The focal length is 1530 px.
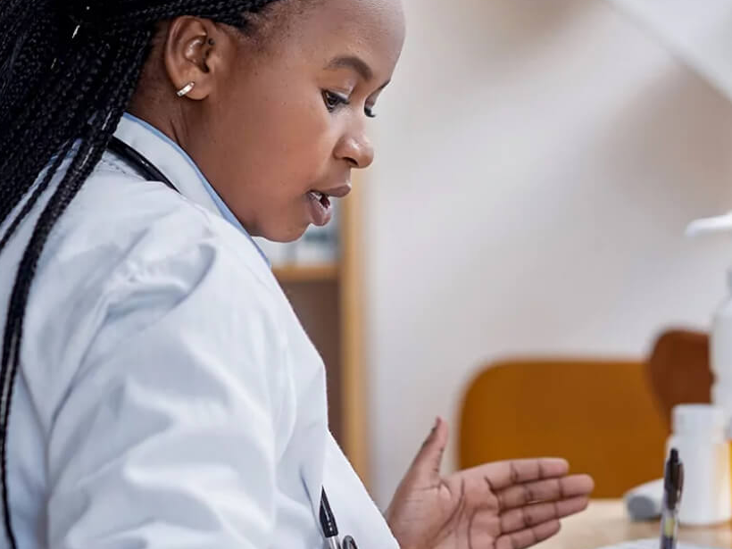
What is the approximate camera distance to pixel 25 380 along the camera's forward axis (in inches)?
34.5

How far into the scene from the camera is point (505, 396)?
8.09ft

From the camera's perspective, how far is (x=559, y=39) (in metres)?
2.65

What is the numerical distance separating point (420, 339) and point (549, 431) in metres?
0.36

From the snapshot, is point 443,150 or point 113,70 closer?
point 113,70

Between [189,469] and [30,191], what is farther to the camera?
[30,191]

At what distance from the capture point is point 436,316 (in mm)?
2711

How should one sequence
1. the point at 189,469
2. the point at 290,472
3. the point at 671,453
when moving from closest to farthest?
the point at 189,469
the point at 290,472
the point at 671,453

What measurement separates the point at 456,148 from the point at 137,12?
5.64 ft

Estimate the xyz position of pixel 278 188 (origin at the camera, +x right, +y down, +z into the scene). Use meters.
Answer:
(-0.06, -0.06, 1.04)

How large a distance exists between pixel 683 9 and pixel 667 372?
0.64m

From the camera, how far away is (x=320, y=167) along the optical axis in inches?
40.8

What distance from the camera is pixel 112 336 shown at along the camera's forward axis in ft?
2.74

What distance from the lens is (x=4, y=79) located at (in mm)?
1016

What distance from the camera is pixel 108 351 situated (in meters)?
0.83

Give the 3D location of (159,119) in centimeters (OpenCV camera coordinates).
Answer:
(-14, -10, 104)

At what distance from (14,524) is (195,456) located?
0.15m

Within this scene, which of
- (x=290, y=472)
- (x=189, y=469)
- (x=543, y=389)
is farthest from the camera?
(x=543, y=389)

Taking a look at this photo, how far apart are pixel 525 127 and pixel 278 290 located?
1786 millimetres

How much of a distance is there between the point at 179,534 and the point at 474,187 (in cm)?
195

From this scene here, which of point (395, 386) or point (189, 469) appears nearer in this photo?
point (189, 469)

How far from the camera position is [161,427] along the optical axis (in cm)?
80

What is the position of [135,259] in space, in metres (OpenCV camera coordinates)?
(-0.13, -0.01, 0.86)
